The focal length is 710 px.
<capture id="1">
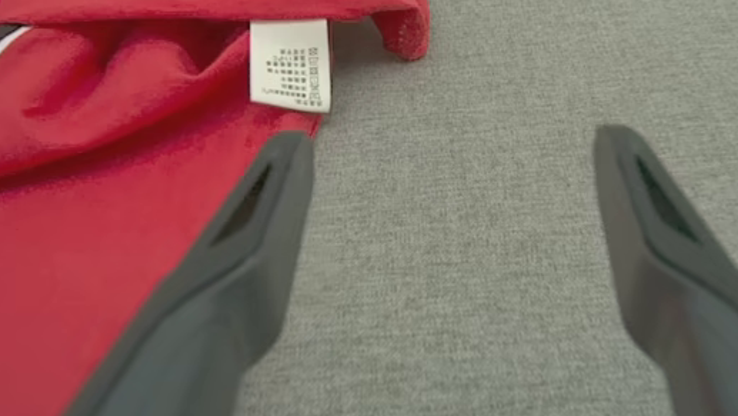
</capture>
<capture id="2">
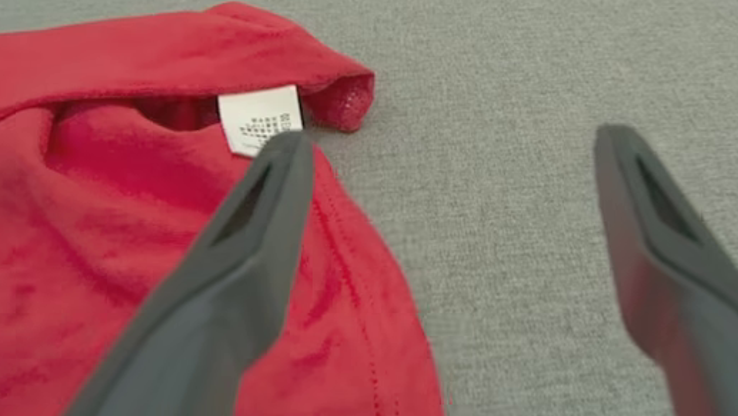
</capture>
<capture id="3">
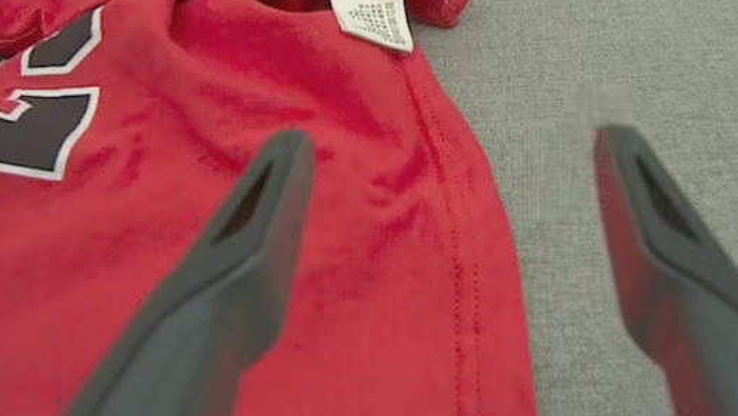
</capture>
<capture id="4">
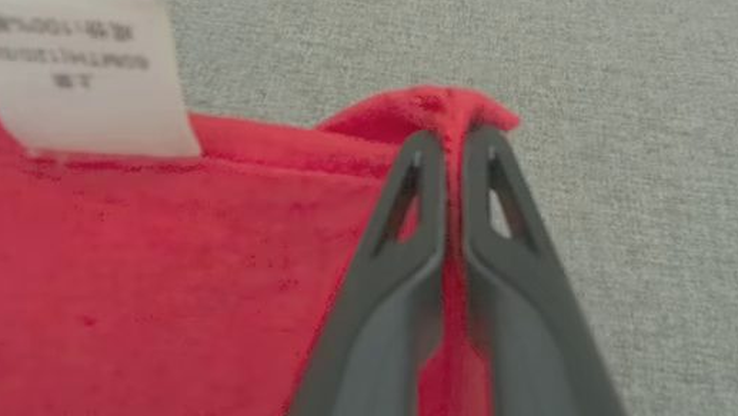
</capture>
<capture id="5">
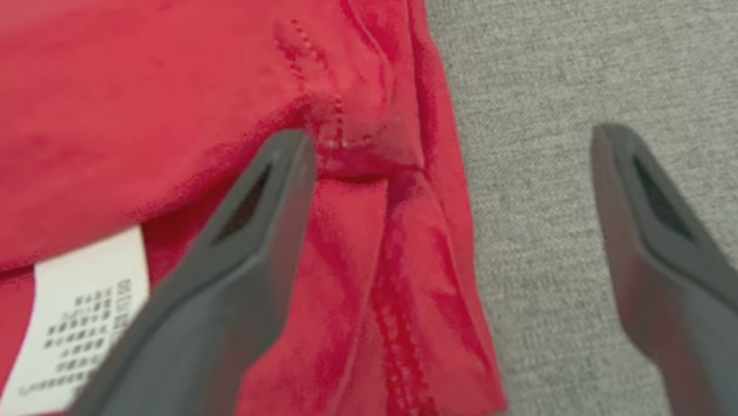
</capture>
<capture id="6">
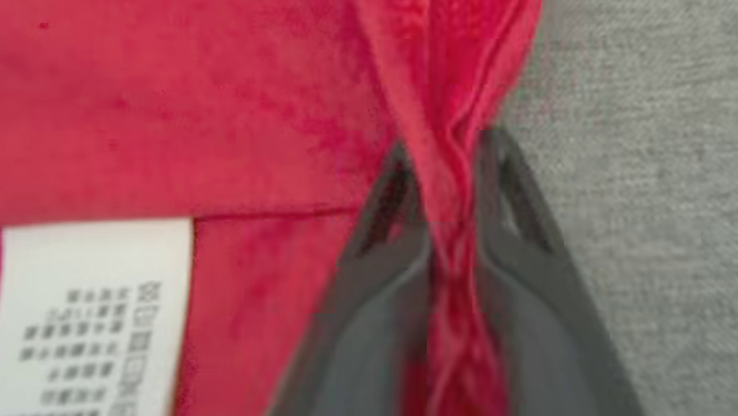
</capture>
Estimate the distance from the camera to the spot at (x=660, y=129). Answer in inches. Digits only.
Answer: 3.9
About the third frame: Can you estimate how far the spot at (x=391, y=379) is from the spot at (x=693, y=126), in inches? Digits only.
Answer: 5.2
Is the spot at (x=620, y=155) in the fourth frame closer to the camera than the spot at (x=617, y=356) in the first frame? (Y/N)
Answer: N
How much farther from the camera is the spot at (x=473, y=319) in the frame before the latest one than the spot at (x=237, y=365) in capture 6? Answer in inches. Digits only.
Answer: 1.3
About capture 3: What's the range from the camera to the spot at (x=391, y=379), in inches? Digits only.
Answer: 6.8
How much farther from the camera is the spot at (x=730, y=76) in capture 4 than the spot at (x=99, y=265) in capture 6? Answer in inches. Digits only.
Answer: 4.8
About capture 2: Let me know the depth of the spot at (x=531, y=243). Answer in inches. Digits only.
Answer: 8.9
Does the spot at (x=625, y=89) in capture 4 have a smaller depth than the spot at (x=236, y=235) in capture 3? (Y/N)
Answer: N
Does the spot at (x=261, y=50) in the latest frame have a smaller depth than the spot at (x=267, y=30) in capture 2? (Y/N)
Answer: Y
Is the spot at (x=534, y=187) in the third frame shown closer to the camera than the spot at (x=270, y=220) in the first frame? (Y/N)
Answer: N
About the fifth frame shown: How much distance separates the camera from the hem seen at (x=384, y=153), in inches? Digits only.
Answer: 5.1
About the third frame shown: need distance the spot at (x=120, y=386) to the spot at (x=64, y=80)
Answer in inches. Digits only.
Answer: 7.7
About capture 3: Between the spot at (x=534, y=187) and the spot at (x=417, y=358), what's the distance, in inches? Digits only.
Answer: 2.6
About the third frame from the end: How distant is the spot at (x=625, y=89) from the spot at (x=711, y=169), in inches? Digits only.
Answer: 1.4
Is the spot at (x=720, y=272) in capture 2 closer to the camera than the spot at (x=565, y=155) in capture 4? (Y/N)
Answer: Y
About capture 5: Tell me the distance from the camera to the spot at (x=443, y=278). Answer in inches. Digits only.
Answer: 5.2
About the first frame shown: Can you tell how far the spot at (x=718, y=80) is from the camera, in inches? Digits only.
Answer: 9.2
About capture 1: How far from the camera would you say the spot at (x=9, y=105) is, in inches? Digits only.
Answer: 9.0
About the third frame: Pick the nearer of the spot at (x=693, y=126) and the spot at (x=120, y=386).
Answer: spot at (x=120, y=386)
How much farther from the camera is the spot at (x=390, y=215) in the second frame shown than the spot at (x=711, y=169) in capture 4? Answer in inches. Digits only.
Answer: 1.4
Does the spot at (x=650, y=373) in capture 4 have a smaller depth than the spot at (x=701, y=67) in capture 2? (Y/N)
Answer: Y
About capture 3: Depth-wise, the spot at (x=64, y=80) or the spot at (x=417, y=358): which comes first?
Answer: spot at (x=417, y=358)
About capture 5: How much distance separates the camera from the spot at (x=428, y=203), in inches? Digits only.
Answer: 5.3
